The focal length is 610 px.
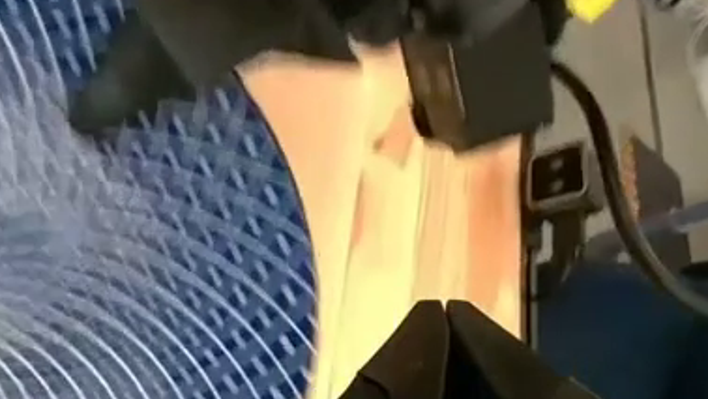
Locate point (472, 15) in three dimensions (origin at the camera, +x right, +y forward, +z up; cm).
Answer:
(2.2, 11.1, 3.3)

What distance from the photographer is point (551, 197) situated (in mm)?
403

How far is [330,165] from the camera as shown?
0.32 m

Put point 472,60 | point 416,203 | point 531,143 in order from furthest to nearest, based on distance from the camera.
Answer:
point 531,143 > point 416,203 > point 472,60

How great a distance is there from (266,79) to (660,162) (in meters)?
2.80

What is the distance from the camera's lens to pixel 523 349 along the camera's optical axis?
0.270 ft

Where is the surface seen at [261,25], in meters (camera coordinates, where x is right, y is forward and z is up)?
(-0.025, 0.167, 0.047)

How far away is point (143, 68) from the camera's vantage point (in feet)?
0.55

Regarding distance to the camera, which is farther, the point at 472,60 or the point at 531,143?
the point at 531,143

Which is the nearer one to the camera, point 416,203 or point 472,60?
point 472,60

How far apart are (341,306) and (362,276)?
2.2cm

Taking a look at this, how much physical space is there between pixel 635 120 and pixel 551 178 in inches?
100.76

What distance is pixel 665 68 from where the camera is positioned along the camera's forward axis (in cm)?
318.9

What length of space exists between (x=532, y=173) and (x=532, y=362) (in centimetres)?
36.3

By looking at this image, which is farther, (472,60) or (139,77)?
(472,60)

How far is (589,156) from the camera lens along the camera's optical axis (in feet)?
1.30

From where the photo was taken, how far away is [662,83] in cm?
307.8

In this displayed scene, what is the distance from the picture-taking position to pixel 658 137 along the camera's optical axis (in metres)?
2.79

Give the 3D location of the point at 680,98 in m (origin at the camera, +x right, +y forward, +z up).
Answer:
(1.753, 3.218, 0.542)

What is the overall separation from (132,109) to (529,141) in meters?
0.35

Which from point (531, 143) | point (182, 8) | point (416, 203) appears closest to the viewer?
point (182, 8)

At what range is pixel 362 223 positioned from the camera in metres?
0.32

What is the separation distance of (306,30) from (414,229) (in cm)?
20.0
